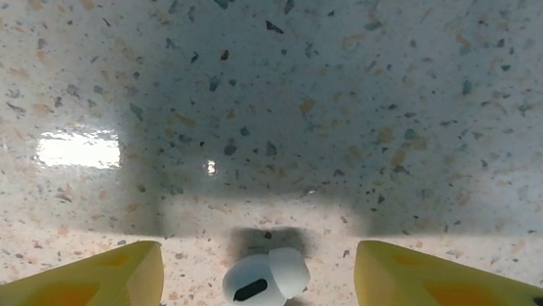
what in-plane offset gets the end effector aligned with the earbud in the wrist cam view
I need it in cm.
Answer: Right: 0.0 centimeters and down: 0.8 centimeters
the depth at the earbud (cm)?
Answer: 9.6 centimeters
